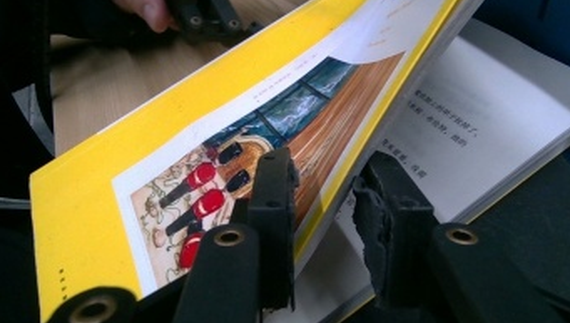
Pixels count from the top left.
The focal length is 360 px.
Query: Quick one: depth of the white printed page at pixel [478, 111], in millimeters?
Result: ~146 millimeters
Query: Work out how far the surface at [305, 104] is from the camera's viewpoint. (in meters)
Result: ~0.163 meters
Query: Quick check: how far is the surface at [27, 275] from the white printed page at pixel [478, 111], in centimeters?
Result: ~28.8 centimeters
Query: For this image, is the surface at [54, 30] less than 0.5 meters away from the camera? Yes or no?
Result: yes
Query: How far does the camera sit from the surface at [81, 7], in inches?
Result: ~10.8 inches
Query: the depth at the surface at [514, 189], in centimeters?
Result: ~13.1 centimeters
